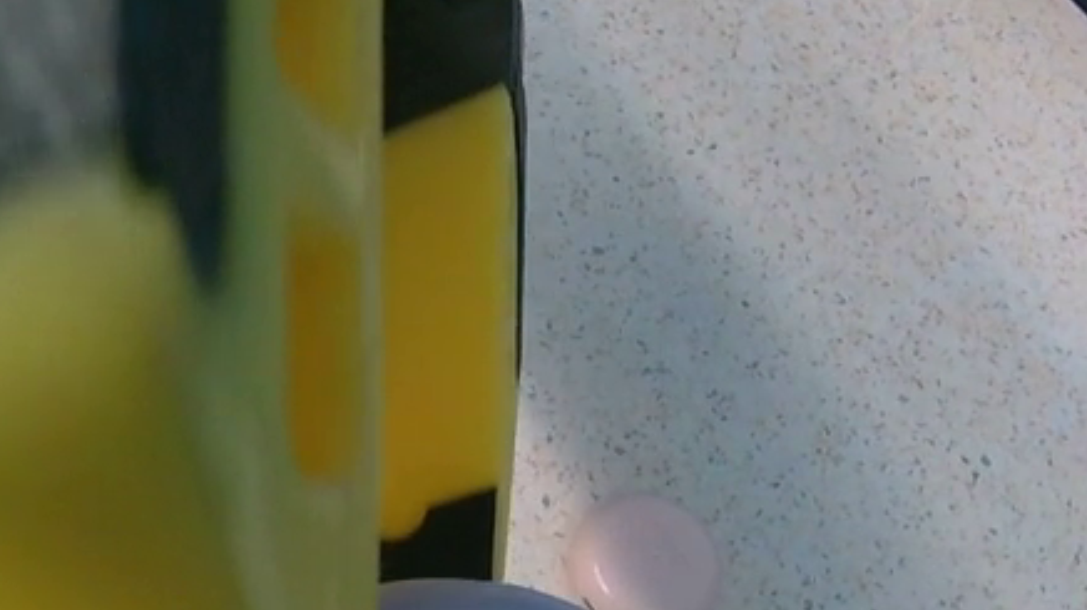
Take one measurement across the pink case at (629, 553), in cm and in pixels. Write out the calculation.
True span ≈ 4.9 cm
Edge pixels: (579, 520), (709, 608)
Span in pixels = sqrt((709 - 579)^2 + (608 - 520)^2) = 157 px
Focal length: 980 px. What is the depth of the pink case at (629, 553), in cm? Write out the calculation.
Distance = focal length * true span / span in pixels = 980 * 4.9 / 157 = 30.6 cm
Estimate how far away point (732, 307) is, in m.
0.39
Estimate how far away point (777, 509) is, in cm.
35.2
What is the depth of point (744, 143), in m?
0.43
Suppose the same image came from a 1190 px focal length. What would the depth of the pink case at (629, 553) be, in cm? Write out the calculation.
Distance = focal length * true span / span in pixels = 1190 * 4.9 / 157 = 37.1 cm
